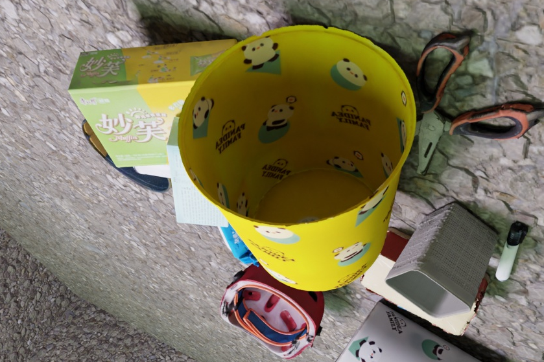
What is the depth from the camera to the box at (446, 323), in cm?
86.4
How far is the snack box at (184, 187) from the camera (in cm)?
78.6
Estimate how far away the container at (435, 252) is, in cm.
75.5
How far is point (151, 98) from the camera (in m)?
0.737
